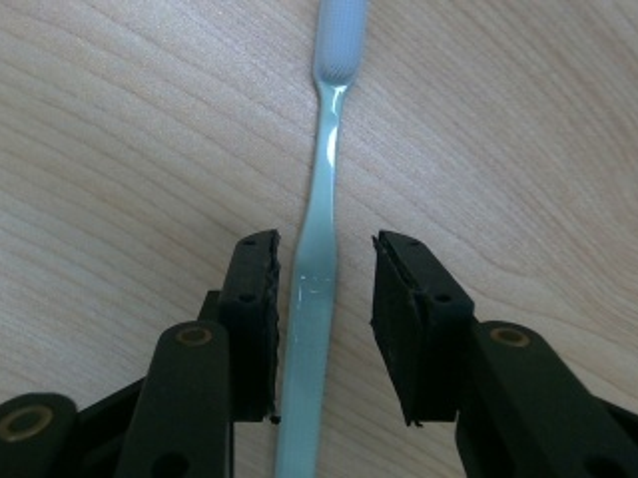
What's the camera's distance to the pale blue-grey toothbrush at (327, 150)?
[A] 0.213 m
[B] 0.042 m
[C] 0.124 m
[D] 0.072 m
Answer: [C] 0.124 m
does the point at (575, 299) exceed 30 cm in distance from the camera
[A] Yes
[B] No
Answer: [B] No
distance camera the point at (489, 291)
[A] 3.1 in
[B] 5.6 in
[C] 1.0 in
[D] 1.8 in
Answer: [B] 5.6 in
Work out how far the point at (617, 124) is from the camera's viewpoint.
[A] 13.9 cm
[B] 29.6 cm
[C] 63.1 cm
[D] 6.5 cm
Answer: [A] 13.9 cm
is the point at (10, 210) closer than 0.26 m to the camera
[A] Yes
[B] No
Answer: [A] Yes
